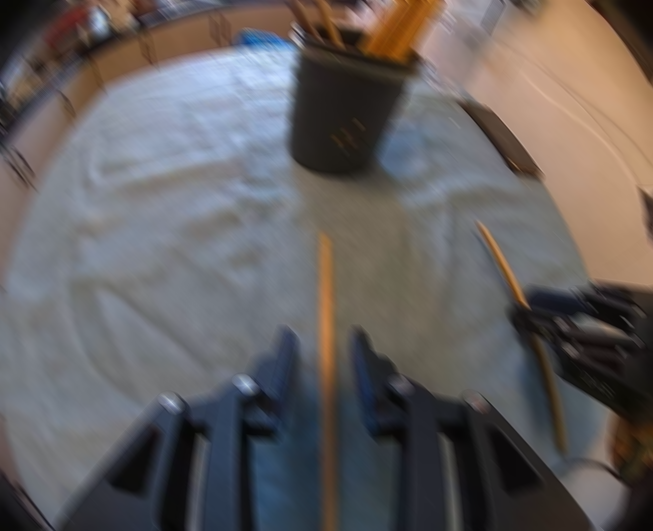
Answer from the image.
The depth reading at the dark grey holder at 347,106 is 0.123 m.
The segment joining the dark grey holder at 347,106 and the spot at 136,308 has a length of 0.174 m.
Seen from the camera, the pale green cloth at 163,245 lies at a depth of 0.139 m.
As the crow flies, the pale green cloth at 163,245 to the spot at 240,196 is 0.062 m.
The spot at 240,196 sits 0.161 m from the camera.
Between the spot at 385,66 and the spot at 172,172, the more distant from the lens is the spot at 172,172.
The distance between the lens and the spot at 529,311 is 0.134 m.
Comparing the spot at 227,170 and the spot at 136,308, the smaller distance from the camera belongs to the spot at 136,308.
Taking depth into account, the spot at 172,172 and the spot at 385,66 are 0.171 m apart.
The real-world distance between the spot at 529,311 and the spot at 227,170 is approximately 0.246 m.
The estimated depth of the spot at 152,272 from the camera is 0.131 m.
